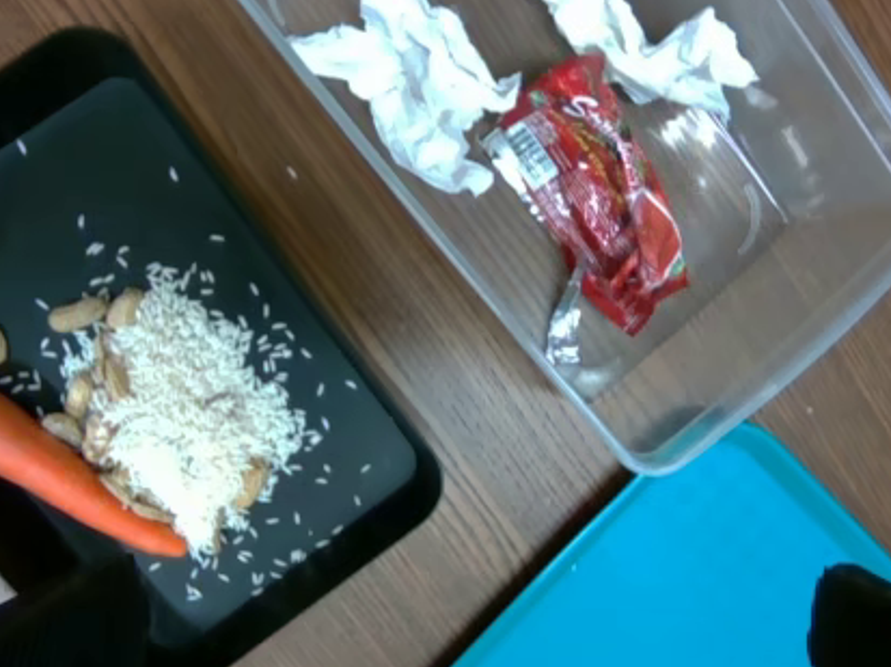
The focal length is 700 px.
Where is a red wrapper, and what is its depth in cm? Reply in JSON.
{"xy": [561, 147], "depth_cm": 34.6}
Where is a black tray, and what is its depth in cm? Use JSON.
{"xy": [55, 167], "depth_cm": 33.0}
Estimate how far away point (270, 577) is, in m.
0.363
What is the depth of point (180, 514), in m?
0.343
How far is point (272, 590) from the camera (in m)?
0.361
